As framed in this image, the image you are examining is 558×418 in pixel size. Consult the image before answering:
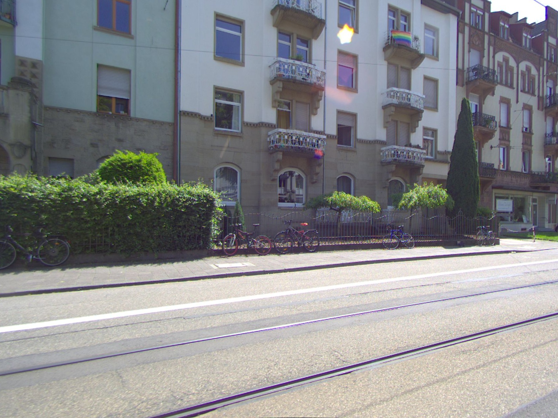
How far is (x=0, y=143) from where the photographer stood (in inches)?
468

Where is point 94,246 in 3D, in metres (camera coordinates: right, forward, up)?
(-4.99, 9.63, -0.97)

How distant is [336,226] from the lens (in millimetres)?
17247

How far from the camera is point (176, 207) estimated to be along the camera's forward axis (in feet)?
34.0

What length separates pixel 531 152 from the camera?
98.4 ft

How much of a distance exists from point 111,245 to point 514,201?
36777 mm

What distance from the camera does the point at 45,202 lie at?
9.02 meters

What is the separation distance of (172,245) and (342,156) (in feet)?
42.9

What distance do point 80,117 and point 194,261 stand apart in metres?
9.34

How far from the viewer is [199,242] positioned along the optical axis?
35.3 ft

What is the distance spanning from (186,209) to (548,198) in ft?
112

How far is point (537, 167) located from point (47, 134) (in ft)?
121

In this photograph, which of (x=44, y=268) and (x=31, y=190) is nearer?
(x=44, y=268)

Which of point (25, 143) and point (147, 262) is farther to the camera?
point (25, 143)

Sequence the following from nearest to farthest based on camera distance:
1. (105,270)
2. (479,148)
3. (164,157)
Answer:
(105,270) < (164,157) < (479,148)

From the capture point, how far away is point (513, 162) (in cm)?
2865

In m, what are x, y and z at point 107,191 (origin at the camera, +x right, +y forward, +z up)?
(-4.64, 9.65, 0.46)

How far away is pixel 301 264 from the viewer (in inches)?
367

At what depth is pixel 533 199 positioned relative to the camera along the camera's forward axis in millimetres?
31122

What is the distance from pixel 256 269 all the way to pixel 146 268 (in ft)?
8.66

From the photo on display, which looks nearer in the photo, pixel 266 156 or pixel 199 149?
pixel 199 149

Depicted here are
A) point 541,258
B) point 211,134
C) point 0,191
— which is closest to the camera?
point 0,191

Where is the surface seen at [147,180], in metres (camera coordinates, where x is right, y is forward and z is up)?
(-4.06, 10.95, 0.84)
